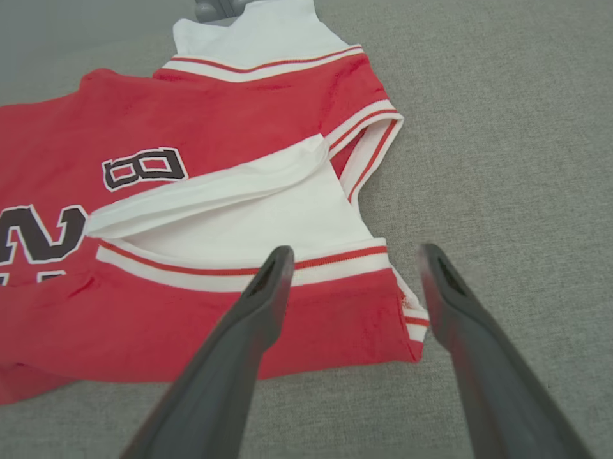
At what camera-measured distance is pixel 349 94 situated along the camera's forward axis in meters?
0.210

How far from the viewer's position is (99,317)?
181 mm

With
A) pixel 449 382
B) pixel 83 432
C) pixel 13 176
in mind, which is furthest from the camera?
pixel 13 176

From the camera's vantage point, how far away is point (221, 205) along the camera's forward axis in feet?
0.596

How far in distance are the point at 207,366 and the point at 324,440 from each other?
4.49 inches

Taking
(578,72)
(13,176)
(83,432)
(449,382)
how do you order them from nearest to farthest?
(449,382) → (83,432) → (578,72) → (13,176)

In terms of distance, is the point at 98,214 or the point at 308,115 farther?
the point at 308,115

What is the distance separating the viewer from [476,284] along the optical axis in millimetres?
158

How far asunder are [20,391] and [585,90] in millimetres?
394

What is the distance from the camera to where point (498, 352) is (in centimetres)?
6.3

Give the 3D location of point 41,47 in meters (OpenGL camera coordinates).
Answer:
(-0.496, 0.343, -0.621)

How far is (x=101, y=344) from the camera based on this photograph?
0.557 ft

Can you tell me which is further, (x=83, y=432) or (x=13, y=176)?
(x=13, y=176)

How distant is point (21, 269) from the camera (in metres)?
0.216

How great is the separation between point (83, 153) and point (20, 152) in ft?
0.214

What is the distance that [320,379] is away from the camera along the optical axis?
0.157m

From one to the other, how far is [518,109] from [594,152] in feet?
0.174

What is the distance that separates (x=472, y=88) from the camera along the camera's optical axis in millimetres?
207

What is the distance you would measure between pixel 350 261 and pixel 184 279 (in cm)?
8.8

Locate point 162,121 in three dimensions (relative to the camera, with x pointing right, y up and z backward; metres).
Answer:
(-0.101, 0.076, -0.233)

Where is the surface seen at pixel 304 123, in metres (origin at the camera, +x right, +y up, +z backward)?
(-0.001, 0.071, -0.213)

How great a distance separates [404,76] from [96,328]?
25.0 cm
